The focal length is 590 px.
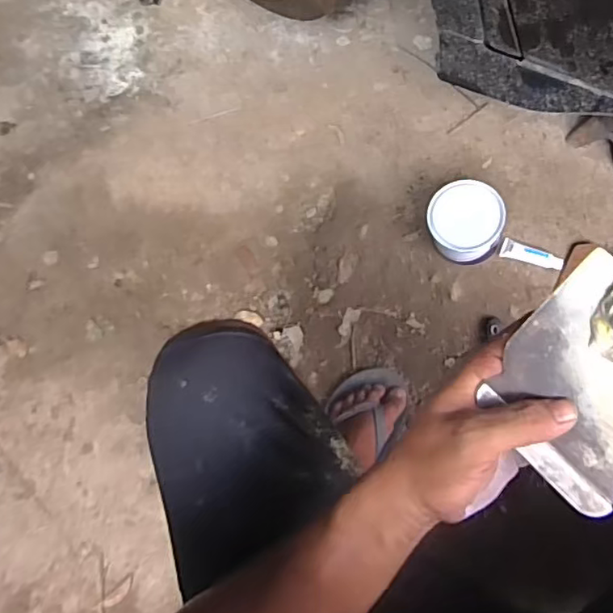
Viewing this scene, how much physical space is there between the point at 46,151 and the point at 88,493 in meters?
0.694

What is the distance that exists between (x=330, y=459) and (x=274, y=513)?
0.060m

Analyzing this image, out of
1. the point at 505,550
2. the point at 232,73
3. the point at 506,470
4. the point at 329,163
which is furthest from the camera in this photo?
the point at 232,73

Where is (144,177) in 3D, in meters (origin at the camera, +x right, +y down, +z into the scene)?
(-0.308, -0.268, 1.226)

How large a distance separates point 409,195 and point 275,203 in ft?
0.843

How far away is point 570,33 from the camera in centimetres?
50.6

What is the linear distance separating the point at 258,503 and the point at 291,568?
0.116m

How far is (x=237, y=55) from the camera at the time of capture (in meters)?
1.256

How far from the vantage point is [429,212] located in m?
0.924

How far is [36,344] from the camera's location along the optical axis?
3.867 feet

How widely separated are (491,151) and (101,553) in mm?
904

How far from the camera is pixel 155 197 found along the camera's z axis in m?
1.209

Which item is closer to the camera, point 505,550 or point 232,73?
point 505,550

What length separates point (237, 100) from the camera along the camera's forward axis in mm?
1226

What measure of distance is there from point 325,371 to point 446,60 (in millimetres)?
561

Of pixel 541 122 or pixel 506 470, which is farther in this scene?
pixel 541 122

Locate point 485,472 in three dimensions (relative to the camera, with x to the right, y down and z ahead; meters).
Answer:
(0.101, 0.089, 0.329)

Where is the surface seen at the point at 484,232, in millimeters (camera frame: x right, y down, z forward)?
(286, -121, 892)

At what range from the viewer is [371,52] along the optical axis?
1177 millimetres

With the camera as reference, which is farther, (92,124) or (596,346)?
(92,124)

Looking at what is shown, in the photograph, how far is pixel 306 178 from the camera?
3.650ft

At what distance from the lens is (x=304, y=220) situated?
109.8 centimetres

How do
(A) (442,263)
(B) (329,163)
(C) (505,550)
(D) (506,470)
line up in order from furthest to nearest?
(B) (329,163) → (A) (442,263) → (C) (505,550) → (D) (506,470)
